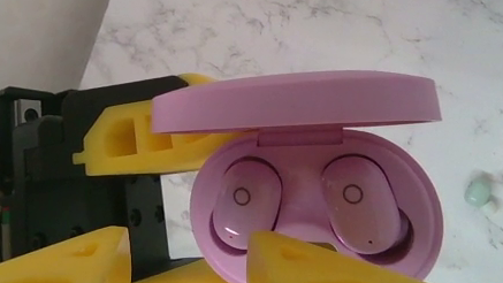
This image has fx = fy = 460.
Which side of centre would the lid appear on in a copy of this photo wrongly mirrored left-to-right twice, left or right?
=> right
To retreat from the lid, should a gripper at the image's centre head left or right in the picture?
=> left
